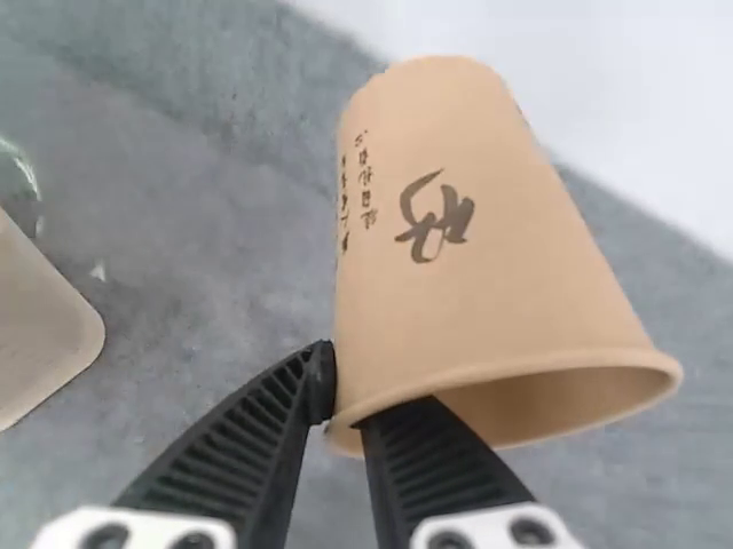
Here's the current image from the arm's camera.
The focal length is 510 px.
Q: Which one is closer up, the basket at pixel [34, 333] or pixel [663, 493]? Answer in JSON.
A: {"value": "basket at pixel [34, 333]"}
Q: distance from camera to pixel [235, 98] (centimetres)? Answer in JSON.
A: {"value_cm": 28}
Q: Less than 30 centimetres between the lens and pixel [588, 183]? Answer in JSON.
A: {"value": false}
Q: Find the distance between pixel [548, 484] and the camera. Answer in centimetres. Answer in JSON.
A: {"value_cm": 30}
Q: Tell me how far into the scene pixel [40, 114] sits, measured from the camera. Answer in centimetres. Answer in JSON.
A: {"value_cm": 25}
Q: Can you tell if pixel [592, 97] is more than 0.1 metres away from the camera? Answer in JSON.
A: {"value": true}
